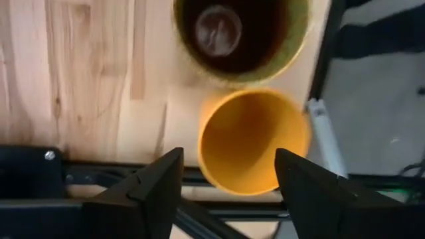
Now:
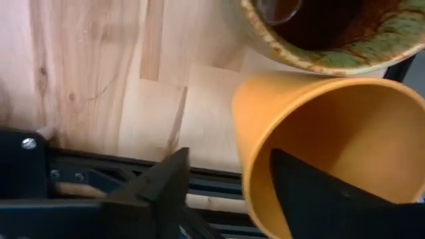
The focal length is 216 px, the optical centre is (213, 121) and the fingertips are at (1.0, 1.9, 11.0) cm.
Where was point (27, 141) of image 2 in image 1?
[48, 154]
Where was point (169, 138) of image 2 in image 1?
[155, 145]
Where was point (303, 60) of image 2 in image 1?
[223, 80]
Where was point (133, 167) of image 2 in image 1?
[130, 168]
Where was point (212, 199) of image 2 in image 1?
[196, 188]
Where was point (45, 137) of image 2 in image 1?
[61, 150]
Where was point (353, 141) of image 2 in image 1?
[272, 138]
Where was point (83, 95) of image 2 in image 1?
[88, 116]
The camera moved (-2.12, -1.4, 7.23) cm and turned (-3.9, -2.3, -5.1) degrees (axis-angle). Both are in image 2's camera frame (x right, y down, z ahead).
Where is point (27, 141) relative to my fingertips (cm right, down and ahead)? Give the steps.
Match in image 1: (48, 154)
Lens distortion: small
With the camera's turn undone = (48, 154) rotated by (3.9, 2.3, 5.1) degrees = (61, 125)
Disparity in x = 61 - 27 = 34 px
Pixels from centre = 61 - 213 = -152 px
Depth = (focal length * move right - pixels from centre * move ahead) / disparity = (216 * (-2.12) - (-152) * 7.23) / 34 = (-457.92 - (-1098.96)) / 34 = 641.04 / 34 = 18.9 cm
Right of the camera: about -16.5 cm
Down from the camera: about 1.8 cm
Offset = (right, down, depth) - fingertips = (-16.5, 1.8, 18.9) - (1.0, 1.9, 11.0) = (-17.5, -0.1, 7.9) cm
Between the fingers? no
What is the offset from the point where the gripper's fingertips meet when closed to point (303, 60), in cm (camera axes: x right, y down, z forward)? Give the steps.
Match in image 1: (223, 80)
Lens distortion: small
With the camera's turn undone = (223, 80) rotated by (3.9, 2.3, 5.1) degrees = (236, 66)
Disparity in x = 236 - 303 = -67 px
Pixels from centre = 236 - 213 = 23 px
Depth = (focal length * move right - pixels from centre * move ahead) / disparity = (216 * (-2.12) - 23 * 7.23) / (-67) = (-457.92 - 166.29) / (-67) = -624.21 / (-67) = 9.3 cm
Right of the camera = (x - centre x) * depth / focal length = (303 - 213) * 9.3 / 216 = 3.9 cm
Down from the camera = (y - centre y) * depth / focal length = (60 - 121) * 9.3 / 216 = -2.6 cm
Offset = (right, down, depth) - fingertips = (3.9, -2.6, 9.3) - (1.0, 1.9, 11.0) = (2.9, -4.5, -1.7) cm
Between the fingers? no
